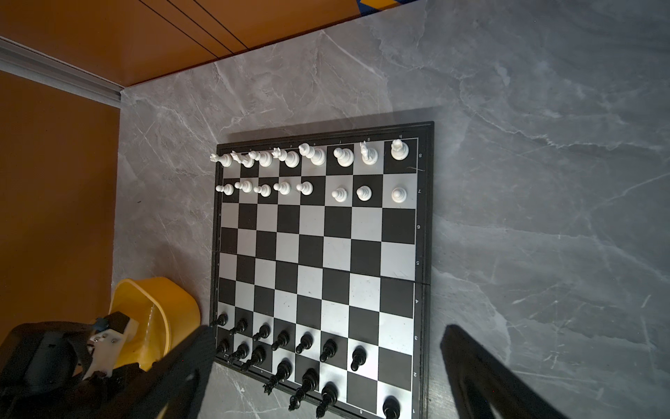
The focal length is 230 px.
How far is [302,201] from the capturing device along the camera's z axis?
30.7 cm

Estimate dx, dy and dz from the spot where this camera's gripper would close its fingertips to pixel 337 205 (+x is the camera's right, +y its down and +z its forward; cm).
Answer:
(1.4, -4.8, 19.2)

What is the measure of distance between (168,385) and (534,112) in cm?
32.3

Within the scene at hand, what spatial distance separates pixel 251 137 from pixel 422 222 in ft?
0.918

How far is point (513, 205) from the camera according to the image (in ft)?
0.762

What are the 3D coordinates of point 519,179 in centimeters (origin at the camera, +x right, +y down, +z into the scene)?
(18.9, -2.1, 23.1)

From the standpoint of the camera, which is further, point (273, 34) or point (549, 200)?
point (273, 34)

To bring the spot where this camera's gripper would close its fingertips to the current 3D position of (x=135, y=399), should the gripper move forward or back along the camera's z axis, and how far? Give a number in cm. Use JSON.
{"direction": "back", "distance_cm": 3.4}

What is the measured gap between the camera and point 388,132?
0.263 m

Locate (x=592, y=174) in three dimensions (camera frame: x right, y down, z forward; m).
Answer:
(0.237, -0.024, 0.210)

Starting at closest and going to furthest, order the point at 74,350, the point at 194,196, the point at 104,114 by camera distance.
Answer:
the point at 74,350, the point at 194,196, the point at 104,114

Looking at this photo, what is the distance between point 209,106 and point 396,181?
0.353m

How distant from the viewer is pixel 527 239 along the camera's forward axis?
0.227 metres

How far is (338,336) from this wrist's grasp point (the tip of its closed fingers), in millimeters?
212

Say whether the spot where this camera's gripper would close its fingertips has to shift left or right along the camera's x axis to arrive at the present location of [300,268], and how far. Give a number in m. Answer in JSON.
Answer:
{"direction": "left", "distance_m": 0.034}

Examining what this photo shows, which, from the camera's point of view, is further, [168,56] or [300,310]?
[168,56]

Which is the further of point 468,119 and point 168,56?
point 168,56

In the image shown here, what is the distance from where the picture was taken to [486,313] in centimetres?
23.8

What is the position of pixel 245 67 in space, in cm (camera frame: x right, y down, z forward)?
(-13.5, -20.7, 38.5)

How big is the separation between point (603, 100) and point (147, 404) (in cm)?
35.4

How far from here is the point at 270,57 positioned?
1.191 feet

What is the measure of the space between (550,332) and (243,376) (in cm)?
39.7

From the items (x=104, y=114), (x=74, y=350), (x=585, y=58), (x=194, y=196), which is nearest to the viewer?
(x=585, y=58)

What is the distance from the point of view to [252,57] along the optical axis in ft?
1.241

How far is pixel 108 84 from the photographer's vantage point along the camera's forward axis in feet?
1.792

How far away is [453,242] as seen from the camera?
252 millimetres

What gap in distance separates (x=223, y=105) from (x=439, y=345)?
0.449 metres
